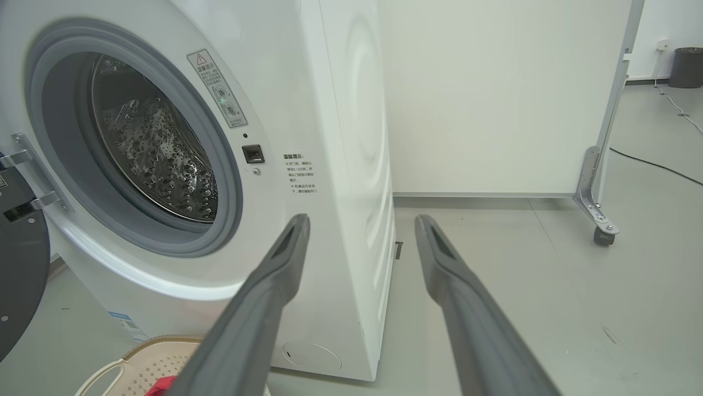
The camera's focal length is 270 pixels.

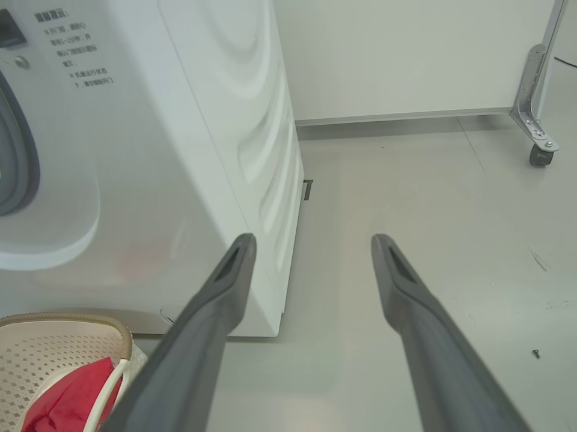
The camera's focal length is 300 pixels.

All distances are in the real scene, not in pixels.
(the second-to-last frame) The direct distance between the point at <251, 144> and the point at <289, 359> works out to 43 centimeters.
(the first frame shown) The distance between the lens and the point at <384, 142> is 68 centimeters.
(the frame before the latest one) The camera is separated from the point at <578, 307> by 62 centimeters.
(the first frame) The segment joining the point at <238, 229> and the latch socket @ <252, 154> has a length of 13 centimeters.
